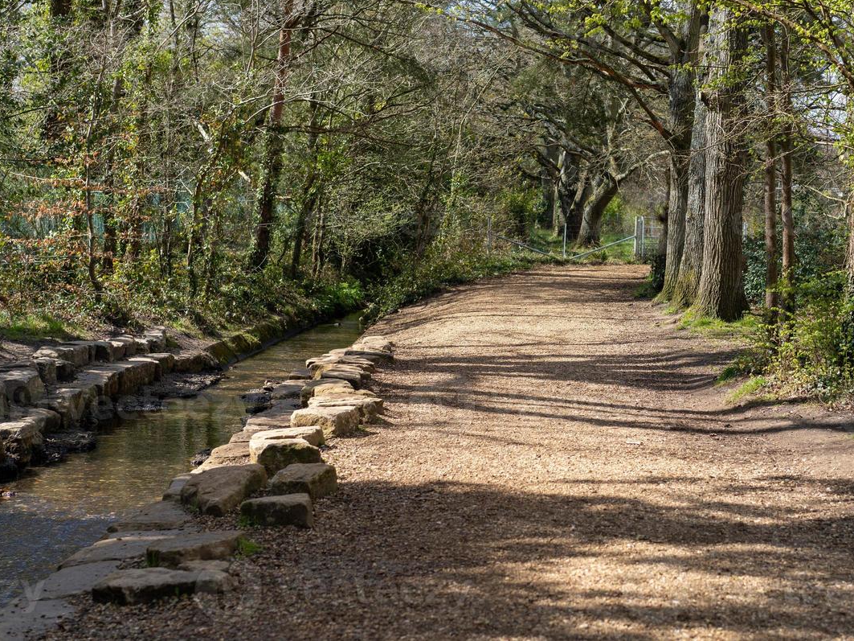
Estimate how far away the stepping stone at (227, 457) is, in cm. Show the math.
Opposite edges: (199, 466), (248, 458)
Real size: about 33.6 cm
Size in the image = sqrt((248 - 199)^2 + (466 - 458)^2) = 50 px
Focal length: about 930 px
Depth = focal length * real size / size in the image = 930 * 33.6 / 50 = 625.0 cm
